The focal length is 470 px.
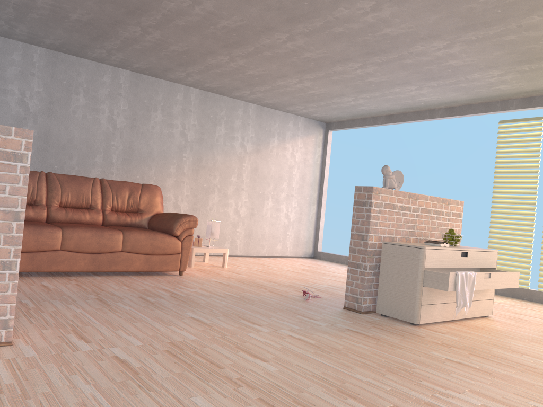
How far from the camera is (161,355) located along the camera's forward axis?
235cm

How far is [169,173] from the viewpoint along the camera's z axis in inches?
265

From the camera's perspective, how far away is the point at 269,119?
25.5ft

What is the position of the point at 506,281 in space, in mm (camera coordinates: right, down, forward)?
(1991, 658, 3982)

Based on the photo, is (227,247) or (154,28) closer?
(154,28)

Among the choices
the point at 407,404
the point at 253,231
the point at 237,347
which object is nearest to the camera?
the point at 407,404

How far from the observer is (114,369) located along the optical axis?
6.91 ft

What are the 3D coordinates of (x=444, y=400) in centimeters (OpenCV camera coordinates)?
(77, 88, 210)

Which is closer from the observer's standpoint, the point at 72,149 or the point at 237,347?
the point at 237,347

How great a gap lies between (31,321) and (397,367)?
2097mm

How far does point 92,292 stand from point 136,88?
3.52 m

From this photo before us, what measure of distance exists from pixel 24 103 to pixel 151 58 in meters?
1.58

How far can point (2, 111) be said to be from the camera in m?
5.41

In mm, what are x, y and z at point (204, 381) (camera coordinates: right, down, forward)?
(-292, 781, 2063)

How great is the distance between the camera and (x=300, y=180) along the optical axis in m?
8.26

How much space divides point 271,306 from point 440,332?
131 cm

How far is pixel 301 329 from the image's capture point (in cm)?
316

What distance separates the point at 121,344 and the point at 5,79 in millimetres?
4298

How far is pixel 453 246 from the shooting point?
415 centimetres

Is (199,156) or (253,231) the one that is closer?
(199,156)

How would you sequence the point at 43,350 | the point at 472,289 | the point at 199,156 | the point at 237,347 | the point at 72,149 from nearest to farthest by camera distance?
1. the point at 43,350
2. the point at 237,347
3. the point at 472,289
4. the point at 72,149
5. the point at 199,156

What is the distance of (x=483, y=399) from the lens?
216 centimetres

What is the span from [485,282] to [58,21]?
4.69 metres
